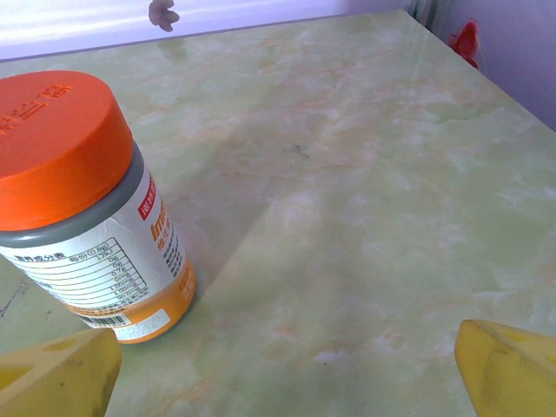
> How deep is the orange-capped pill bottle near 88,229 relative to the fingertips, in the gripper's pointing direction?
1.6 centimeters.
> Measure the sideways offset of the orange-capped pill bottle near 88,229 from the jaws.
Left 5.7 centimeters.
> wrist camera: gripper needs up or down to point at the orange-capped pill bottle near 88,229?
Up.
